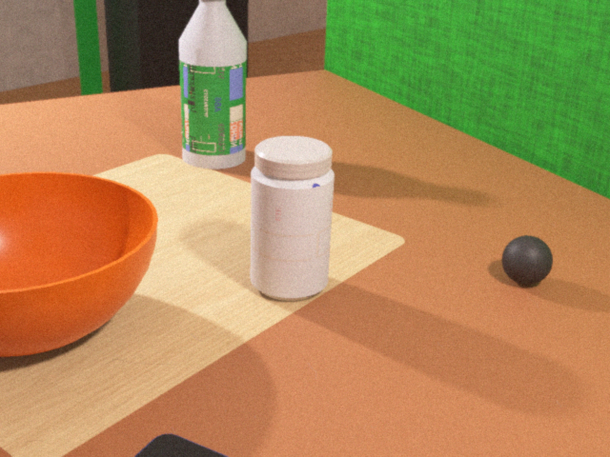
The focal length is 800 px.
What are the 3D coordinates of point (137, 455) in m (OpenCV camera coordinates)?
(-0.092, 0.125, 0.436)

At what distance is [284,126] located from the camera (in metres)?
0.989

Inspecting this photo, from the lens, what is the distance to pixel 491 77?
0.940 m

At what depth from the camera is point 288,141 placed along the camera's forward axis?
59.2 centimetres

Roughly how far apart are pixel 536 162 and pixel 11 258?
1.889ft

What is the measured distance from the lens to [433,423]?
1.586ft

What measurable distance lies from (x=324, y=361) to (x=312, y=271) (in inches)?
3.22

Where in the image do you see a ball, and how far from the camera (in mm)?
(527, 260), 621 mm

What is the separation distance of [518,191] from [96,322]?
1.587 feet

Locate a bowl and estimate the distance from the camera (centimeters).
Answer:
[21,252], 61.6 centimeters

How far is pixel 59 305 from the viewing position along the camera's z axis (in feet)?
1.548

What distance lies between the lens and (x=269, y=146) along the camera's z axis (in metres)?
0.581

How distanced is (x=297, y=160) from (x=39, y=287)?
19.5cm

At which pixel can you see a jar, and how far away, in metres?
[291,217], 0.571 metres

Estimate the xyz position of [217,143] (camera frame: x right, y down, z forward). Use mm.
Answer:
(-92, -90, 837)

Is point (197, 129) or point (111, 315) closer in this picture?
point (111, 315)

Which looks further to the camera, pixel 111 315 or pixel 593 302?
pixel 593 302

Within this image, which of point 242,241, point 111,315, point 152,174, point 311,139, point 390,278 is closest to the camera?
point 111,315

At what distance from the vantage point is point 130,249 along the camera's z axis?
594 mm

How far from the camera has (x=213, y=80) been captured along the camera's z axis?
2.649 ft
